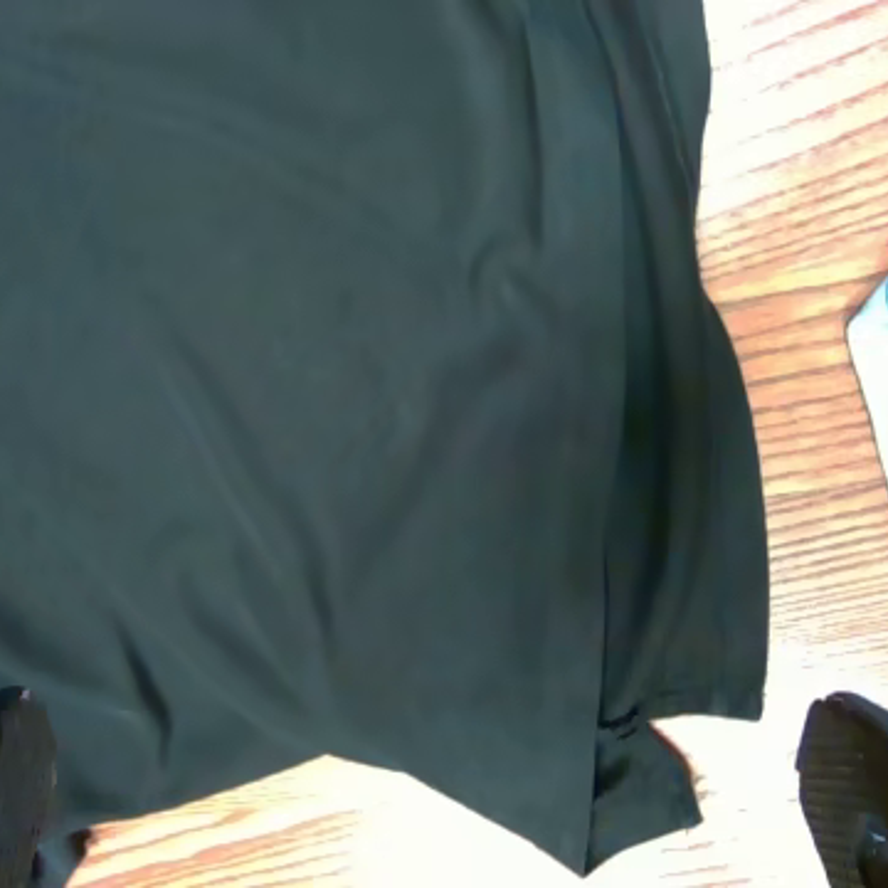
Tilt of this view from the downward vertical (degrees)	18°
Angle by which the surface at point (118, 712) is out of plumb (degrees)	90°
